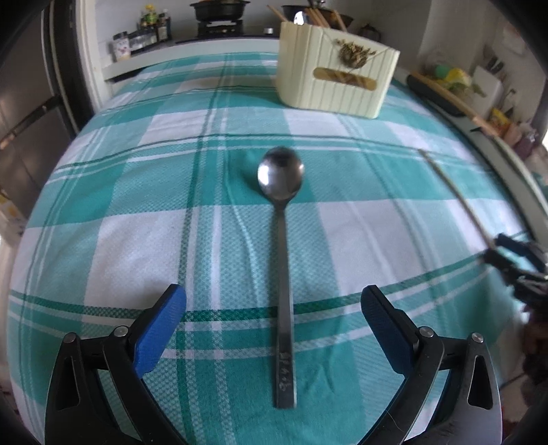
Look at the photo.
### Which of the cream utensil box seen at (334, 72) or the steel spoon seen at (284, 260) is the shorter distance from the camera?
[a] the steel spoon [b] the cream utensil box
a

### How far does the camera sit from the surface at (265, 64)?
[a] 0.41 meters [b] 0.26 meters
a

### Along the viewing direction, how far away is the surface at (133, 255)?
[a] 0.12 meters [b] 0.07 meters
a

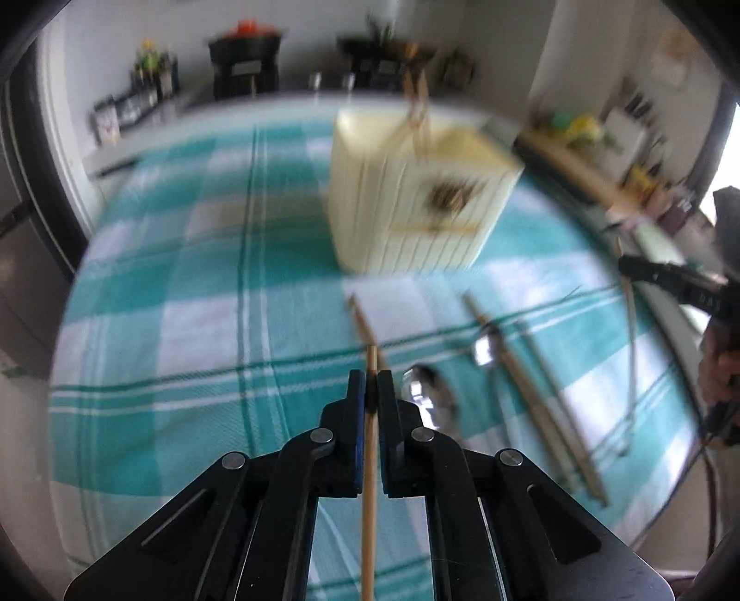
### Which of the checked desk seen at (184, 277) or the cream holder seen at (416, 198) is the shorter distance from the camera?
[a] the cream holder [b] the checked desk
a

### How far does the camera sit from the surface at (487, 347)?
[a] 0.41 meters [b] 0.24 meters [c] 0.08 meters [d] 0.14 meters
b

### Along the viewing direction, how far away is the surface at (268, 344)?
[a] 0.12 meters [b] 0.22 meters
b

